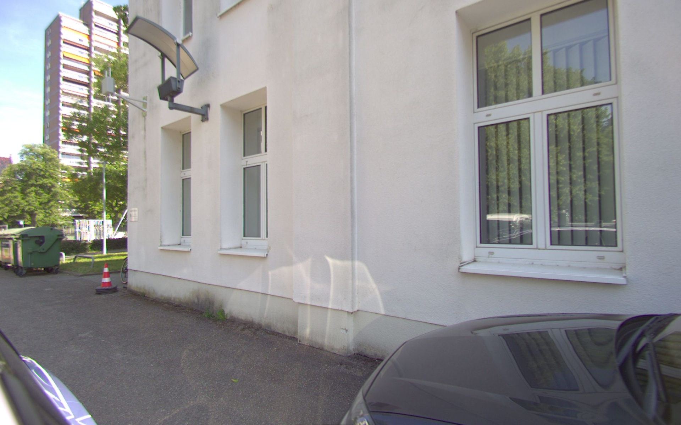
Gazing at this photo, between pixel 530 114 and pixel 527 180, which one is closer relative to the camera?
pixel 530 114

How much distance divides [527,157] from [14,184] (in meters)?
60.2

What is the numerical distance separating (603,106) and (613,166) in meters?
0.59

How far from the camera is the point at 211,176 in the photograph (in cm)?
561

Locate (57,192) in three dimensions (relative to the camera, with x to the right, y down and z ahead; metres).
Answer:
(-36.69, -2.46, 46.73)

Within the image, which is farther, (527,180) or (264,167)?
(264,167)

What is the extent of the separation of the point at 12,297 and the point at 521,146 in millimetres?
9650

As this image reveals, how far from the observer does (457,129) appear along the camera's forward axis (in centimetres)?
315

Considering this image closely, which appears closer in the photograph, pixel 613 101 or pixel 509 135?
pixel 613 101

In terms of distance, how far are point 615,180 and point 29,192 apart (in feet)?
198

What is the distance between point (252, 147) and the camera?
20.1 feet

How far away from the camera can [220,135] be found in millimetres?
5531

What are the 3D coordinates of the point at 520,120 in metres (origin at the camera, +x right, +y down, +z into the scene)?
(1.74, -0.83, 3.32)

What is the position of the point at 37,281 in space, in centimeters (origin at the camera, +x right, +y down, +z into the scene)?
(-821, 187, 974)

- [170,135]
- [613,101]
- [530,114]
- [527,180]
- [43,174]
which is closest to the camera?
[613,101]

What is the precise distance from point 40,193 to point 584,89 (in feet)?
198

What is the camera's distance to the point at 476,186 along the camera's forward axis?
336cm

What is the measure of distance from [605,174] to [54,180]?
6247 centimetres

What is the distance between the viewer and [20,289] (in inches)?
327

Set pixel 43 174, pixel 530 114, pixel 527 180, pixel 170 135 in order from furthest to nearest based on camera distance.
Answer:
pixel 43 174 → pixel 170 135 → pixel 527 180 → pixel 530 114

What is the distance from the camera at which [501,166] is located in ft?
12.3

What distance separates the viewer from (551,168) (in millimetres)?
3032

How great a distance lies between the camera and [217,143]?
557cm
